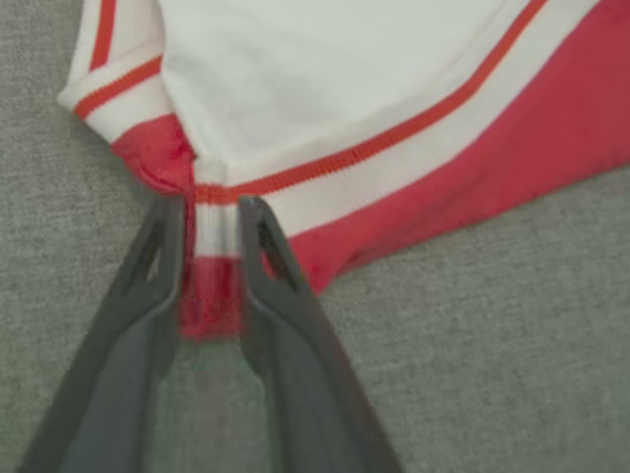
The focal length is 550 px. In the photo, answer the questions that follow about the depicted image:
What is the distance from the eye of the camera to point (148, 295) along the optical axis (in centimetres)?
7.7

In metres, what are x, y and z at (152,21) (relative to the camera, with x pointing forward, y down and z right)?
(0.123, -0.053, -0.039)

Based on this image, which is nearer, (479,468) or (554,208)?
(479,468)

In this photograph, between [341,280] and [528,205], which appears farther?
[528,205]

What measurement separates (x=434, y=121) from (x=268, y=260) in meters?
0.064

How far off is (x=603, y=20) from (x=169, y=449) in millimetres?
161

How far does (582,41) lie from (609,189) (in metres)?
0.041

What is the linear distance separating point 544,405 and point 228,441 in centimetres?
7.2

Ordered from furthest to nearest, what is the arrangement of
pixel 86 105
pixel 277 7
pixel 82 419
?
pixel 277 7
pixel 86 105
pixel 82 419

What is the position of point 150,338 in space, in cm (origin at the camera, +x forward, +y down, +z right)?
(7.2, 1.4, -2.2)

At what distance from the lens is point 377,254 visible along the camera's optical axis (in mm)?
129

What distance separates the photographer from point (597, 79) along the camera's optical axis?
0.162 m

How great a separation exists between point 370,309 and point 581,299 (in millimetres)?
54

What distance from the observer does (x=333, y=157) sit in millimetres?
123

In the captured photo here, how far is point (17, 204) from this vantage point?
10.6 cm

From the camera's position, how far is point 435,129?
0.135 meters

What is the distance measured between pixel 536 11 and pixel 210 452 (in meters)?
0.137

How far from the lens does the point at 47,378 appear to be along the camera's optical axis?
0.101 meters

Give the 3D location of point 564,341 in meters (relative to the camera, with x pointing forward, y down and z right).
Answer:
(0.143, 0.024, 0.056)

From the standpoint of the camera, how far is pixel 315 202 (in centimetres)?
12.0

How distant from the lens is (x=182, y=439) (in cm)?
10.8

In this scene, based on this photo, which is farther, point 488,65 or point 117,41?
point 488,65

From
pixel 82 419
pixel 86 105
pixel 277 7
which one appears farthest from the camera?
pixel 277 7
